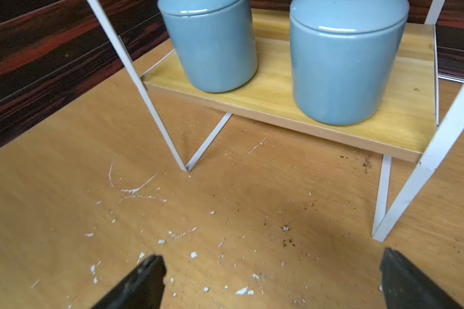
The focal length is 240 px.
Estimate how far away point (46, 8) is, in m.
0.51
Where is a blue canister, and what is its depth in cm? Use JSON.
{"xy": [349, 13], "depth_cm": 13.8}
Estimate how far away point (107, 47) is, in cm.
63.4
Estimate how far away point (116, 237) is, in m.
0.32
